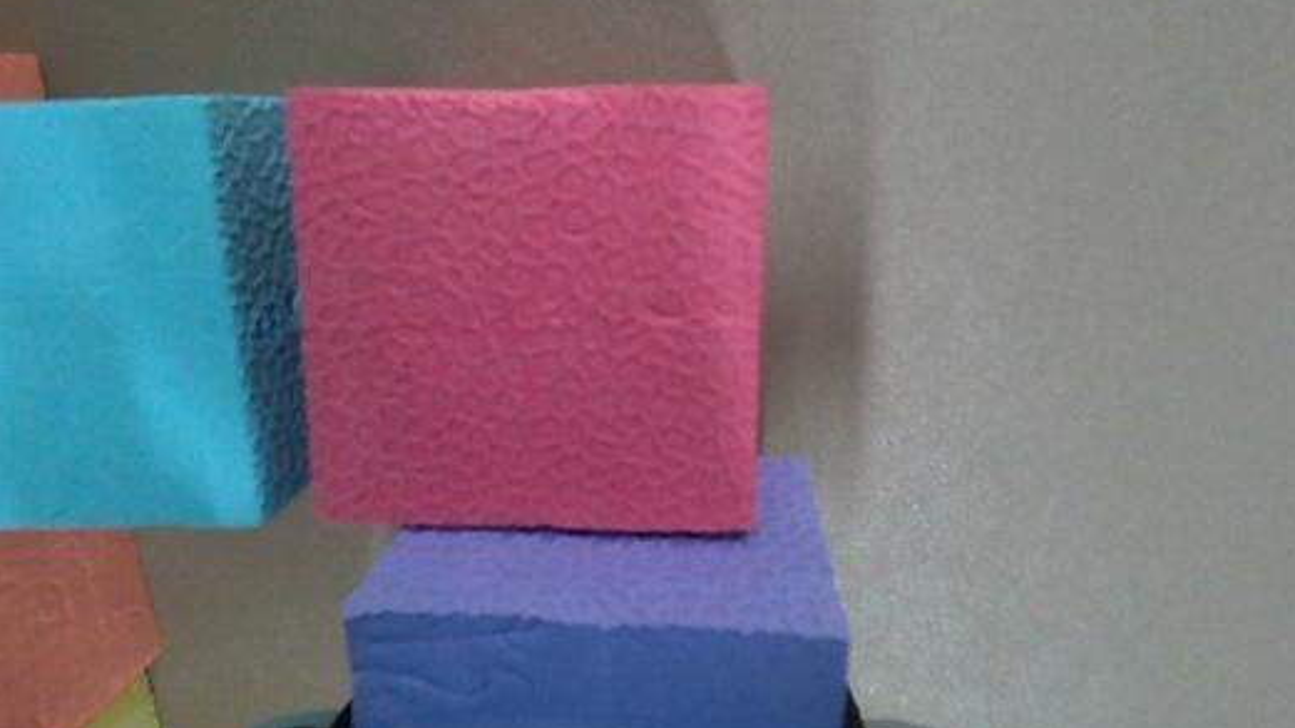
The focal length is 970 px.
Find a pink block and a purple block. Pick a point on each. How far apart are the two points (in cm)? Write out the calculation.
Pink block: at (530, 262), depth ≈ 11.4 cm
Purple block: at (602, 716), depth ≈ 11.1 cm
Difference across the image ≈ 5.4 cm
Depth difference = 11.4 - 11.1 = 0.3 cm
Total distance = √(difference across the image² + depth difference²) = √(5.4² + 0.3²) = 5.4 cm
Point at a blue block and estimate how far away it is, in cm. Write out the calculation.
Pixel: (88, 339)
Edges: (81, 102), (92, 522)
Span in pixels = √((92 - 81)² + (522 - 102)²) = 420 px
Physical span ≈ 5.6 cm
Depth = focal length × physical span / span in pixels = 970 × 5.6 / 420 = 12.9 cm
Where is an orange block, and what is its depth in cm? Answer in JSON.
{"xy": [11, 634], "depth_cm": 16.1}
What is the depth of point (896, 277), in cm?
18.0
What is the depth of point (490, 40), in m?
0.173
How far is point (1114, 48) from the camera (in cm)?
16.9
